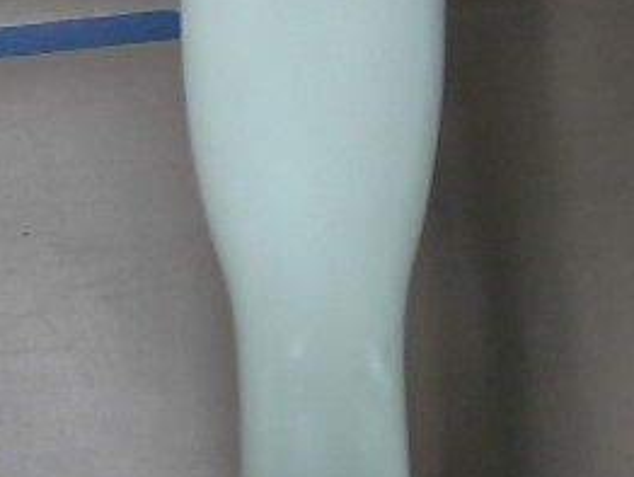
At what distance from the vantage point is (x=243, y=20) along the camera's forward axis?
14.3cm

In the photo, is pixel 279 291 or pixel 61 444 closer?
pixel 279 291

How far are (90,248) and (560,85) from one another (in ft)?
0.54

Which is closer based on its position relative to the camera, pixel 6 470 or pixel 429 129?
pixel 429 129

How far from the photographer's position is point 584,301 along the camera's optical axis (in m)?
0.38

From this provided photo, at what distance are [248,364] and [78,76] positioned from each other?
0.24 metres

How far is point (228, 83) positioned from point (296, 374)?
0.128ft

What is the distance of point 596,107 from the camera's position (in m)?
0.38

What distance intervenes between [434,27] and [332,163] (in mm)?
23

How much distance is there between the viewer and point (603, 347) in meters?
0.39

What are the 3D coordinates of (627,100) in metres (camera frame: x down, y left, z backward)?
(-0.046, -0.102, -0.375)

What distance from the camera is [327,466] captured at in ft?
0.48

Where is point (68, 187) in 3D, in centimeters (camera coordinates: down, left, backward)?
(-1.7, 8.3, -37.3)

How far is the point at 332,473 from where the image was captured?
0.478ft

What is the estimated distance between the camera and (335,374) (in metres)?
0.15

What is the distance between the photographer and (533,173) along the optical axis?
377mm

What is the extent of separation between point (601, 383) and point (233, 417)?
0.412 ft

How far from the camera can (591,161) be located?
0.38 metres

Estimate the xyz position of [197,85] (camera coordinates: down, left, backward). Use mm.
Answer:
(-21, 16, -151)

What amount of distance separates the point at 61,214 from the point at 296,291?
0.794ft
